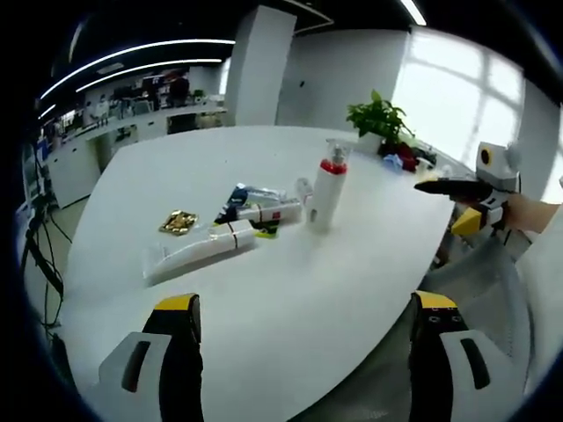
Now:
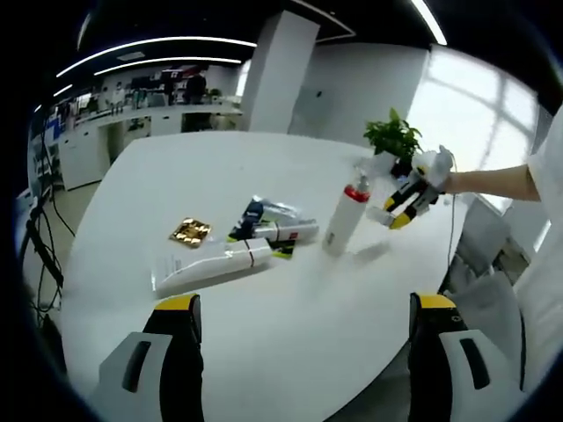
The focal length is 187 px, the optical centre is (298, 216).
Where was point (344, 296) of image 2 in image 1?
[331, 270]
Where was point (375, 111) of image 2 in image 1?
[358, 95]
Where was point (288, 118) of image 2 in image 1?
[273, 111]
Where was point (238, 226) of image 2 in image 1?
[223, 212]
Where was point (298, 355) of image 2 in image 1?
[286, 331]
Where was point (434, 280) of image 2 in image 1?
[426, 253]
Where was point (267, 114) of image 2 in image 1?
[252, 109]
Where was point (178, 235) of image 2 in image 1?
[166, 226]
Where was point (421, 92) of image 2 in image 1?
[404, 73]
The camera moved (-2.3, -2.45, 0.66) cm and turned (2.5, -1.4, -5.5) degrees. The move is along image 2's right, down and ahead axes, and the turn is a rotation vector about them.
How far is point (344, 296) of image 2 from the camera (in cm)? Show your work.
In image 1: (331, 270)
Lens distortion: too large to triangulate
Depth by eye: about 26.8 cm
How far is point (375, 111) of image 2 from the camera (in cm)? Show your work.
In image 1: (358, 95)
Lens distortion: too large to triangulate
Depth by eye: about 215.3 cm
